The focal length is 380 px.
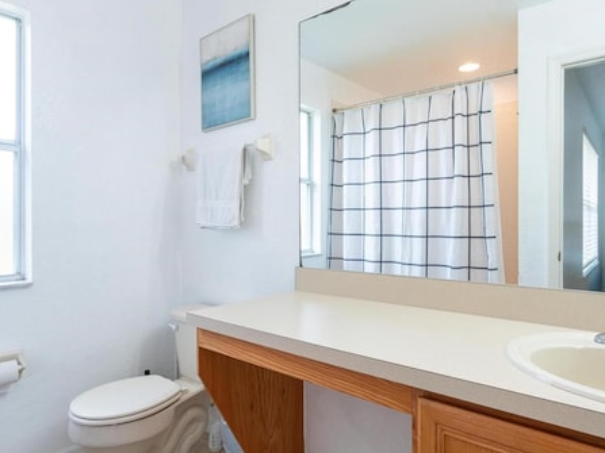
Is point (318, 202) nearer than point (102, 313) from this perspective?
Yes

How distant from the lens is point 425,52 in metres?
1.41

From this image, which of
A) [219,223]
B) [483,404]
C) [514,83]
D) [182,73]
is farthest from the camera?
[182,73]

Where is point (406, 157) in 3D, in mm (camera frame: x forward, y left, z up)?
(1498, -416, 276)

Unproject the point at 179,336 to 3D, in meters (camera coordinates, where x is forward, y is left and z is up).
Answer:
(2.09, 0.65, -0.58)

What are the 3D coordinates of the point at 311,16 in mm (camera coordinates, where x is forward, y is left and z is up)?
(1677, -45, 939)

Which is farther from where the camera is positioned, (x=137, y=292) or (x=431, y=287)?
(x=137, y=292)

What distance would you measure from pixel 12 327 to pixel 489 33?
2284 millimetres

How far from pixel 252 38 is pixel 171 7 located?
0.79 m

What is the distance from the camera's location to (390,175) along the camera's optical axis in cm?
154

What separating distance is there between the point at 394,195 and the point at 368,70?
1.74 ft

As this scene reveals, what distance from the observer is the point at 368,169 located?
1.61 m

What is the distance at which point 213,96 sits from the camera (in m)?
2.14

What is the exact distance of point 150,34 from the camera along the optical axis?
225cm

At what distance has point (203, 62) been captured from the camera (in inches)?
86.6

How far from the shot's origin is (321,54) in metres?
1.68

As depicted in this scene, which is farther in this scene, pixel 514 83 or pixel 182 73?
pixel 182 73

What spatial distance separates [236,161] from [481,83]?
116cm

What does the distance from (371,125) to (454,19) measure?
0.48 m

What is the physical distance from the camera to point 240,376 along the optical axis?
1.53 m

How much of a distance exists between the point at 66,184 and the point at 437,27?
1839 mm

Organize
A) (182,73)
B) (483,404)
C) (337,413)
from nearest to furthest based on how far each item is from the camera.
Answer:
(483,404), (337,413), (182,73)

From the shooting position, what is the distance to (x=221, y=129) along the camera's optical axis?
2.12 m
